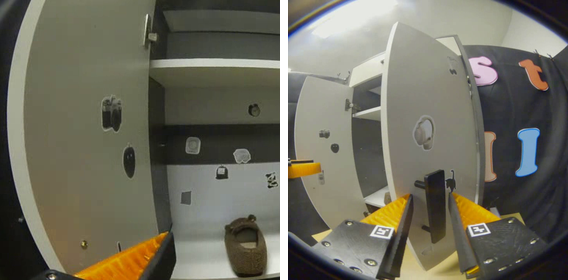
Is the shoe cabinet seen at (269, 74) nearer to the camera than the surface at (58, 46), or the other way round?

the surface at (58, 46)

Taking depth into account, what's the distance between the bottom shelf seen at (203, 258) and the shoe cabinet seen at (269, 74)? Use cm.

45.3 centimeters

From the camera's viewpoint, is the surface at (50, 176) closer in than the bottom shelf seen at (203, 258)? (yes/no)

yes

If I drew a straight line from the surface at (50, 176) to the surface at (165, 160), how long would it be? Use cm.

47.9 centimeters

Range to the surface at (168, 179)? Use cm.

62.5 centimeters

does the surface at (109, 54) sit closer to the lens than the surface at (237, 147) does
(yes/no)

yes

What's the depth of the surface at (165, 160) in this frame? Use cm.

59.4 centimeters

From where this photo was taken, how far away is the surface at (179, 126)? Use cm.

60.4 centimeters

